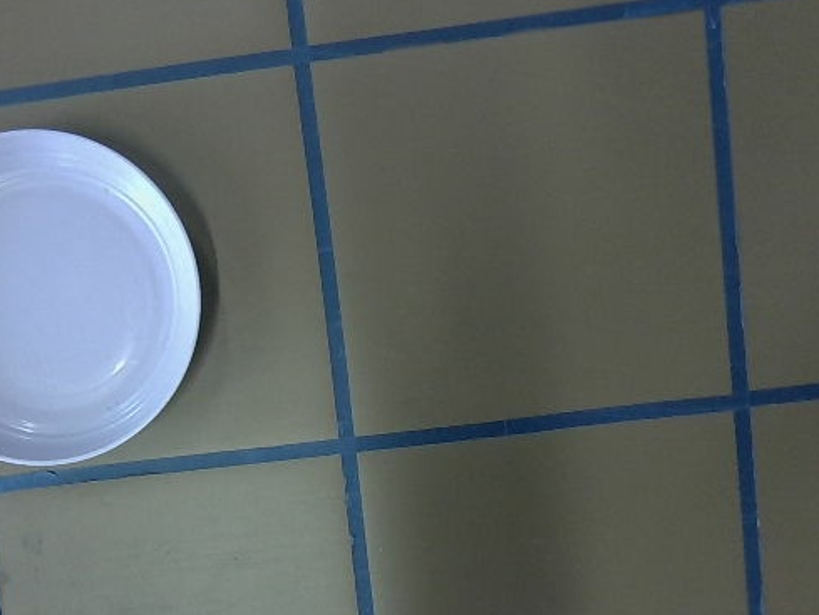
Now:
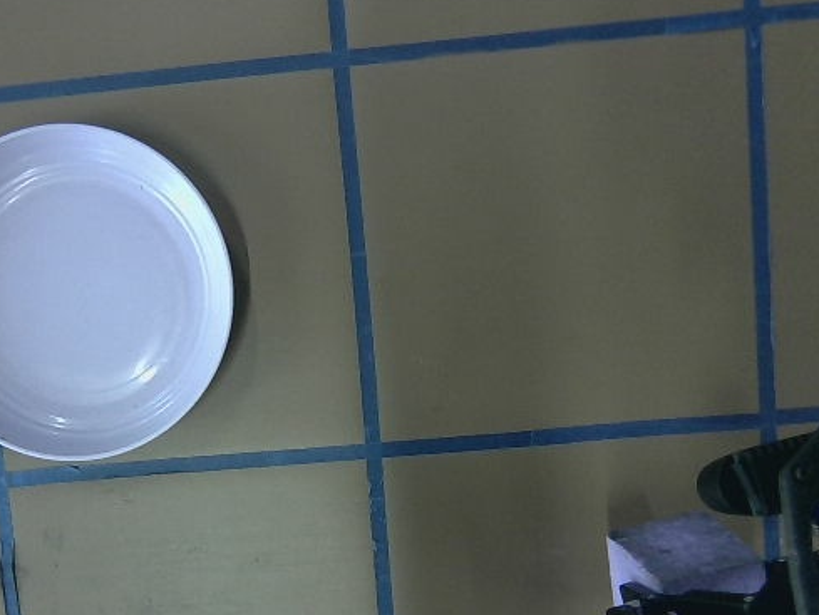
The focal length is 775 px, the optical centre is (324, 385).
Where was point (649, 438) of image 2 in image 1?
[622, 424]
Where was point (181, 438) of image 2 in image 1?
[155, 439]
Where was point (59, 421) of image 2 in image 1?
[32, 426]
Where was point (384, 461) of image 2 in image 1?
[358, 456]
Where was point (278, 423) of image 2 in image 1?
[252, 421]
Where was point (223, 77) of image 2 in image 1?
[184, 78]
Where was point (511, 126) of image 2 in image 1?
[473, 116]
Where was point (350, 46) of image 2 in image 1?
[310, 42]
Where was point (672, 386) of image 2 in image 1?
[644, 371]
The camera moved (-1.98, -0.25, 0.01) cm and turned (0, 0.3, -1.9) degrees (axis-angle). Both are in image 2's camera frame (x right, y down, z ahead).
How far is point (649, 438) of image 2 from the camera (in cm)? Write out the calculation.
Match in image 1: (622, 424)
Lens distortion: small
Without the rotation = (622, 424) rotated by (0, -0.3, 1.9) degrees = (616, 434)
Shift in x = 616 - 649 = -33 px
Pixels from centre = 616 - 324 = 292 px
Depth = (focal length · move right - pixels from centre · move ahead) / shift = (775 · (-1.98) - 292 · 0.01) / (-33) = (-1534.5 - 2.92) / (-33) = -1537.42 / (-33) = 46.6 cm
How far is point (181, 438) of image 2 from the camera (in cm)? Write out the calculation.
Match in image 1: (155, 439)
Lens distortion: small
Without the rotation = (155, 439) rotated by (0, -0.3, 1.9) degrees = (149, 433)
Shift in x = 149 - 181 = -32 px
Pixels from centre = 149 - 324 = -175 px
Depth = (focal length · move right - pixels from centre · move ahead) / shift = (775 · (-1.98) - (-175) · 0.01) / (-32) = (-1534.5 - (-1.75)) / (-32) = -1532.75 / (-32) = 47.9 cm
